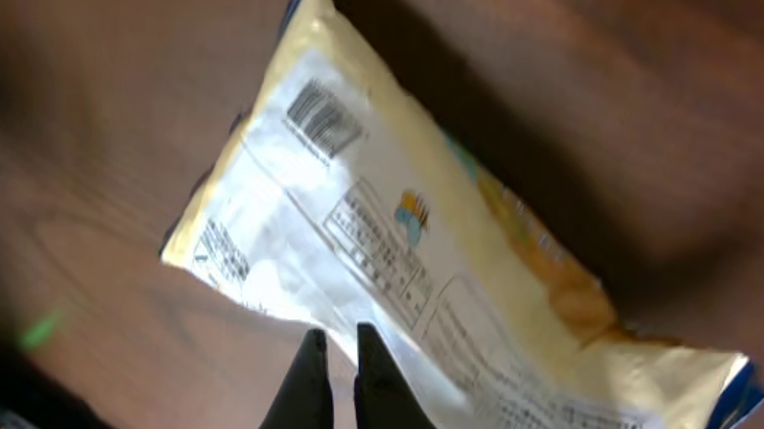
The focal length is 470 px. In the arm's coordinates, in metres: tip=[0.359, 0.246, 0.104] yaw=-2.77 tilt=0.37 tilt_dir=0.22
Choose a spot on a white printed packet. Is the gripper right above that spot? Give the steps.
White printed packet: pixel (352, 225)
Spot straight below the gripper: (388, 260)
Gap right in the image ≈ -0.011 m
Gap up in the image ≈ 0.010 m
Image right, in the arm's axes = (cos(yaw), sin(yaw)) = (cos(-2.77), sin(-2.77)) = (-0.932, -0.363)
Image up, in the arm's axes = (-sin(yaw), cos(yaw)) = (0.363, -0.932)
Move = gap right × image right + gap up × image up = -0.011 × (-0.932, -0.363) + 0.010 × (0.363, -0.932) = (0.014, -0.005) m
Goal = tip + move = (0.359, 0.246) + (0.014, -0.005) = (0.373, 0.241) m
Length of the move = √(0.014² + (-0.005)²) = 0.015 m
Lined up (within 0.02 m)? 0.015 < 0.02, so yes
